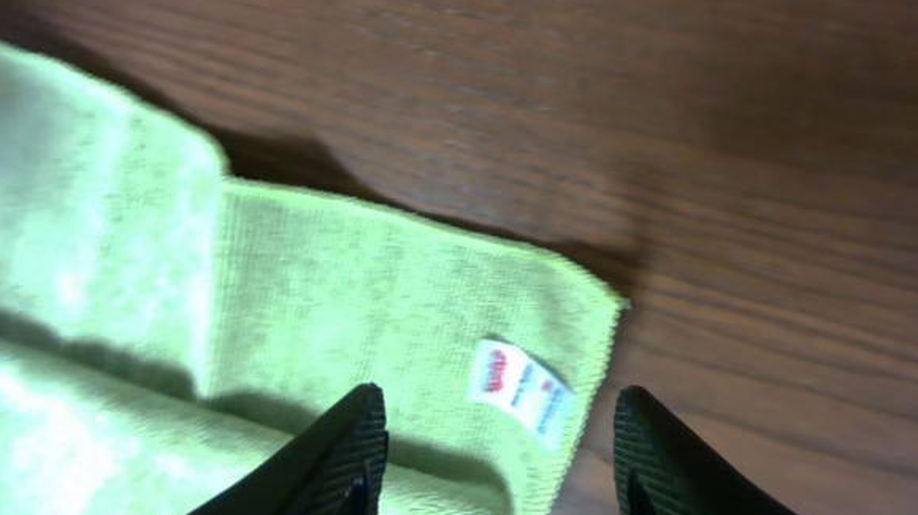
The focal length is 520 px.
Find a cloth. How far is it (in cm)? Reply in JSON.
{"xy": [210, 295], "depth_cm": 19.4}
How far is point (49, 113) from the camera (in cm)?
20.4
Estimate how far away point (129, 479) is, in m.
0.193
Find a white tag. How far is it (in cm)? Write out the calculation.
Location: (512, 384)
Edges: (475, 361), (566, 418)
Size in pixels = sqrt((566 - 475)**2 + (418 - 361)**2) = 107 px
True size ~ 3.6 cm
Depth = focal length * true size / size in pixels = 520 * 3.6 / 107 = 17.5 cm
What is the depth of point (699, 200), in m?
0.161
